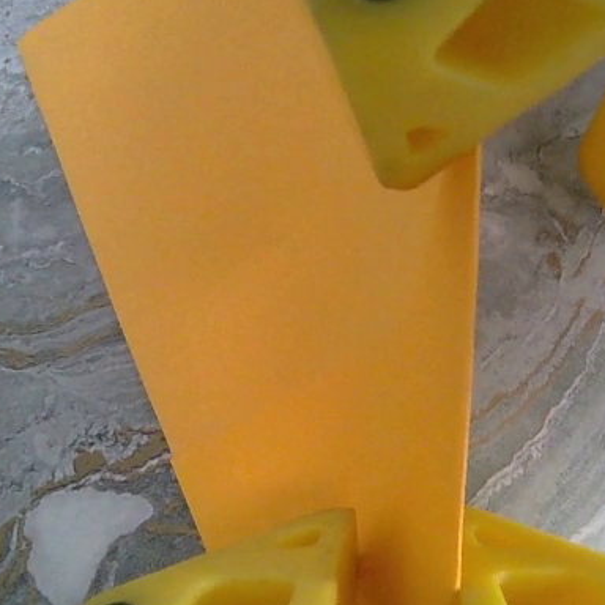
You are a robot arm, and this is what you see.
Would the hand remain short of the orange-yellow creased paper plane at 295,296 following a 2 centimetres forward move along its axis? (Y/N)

Y.

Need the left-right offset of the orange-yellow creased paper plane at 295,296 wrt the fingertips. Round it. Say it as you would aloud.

Two centimetres left.

